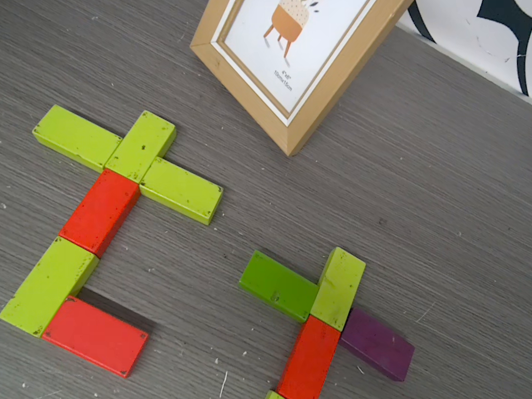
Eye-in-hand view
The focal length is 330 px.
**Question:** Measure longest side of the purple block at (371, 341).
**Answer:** I'd say 5.9cm.

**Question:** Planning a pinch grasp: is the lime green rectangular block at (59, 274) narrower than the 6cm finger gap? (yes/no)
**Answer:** Yes.

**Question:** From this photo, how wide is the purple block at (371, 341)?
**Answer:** 3.2cm wide.

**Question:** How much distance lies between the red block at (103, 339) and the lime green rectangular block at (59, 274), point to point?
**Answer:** Around 5.2cm.

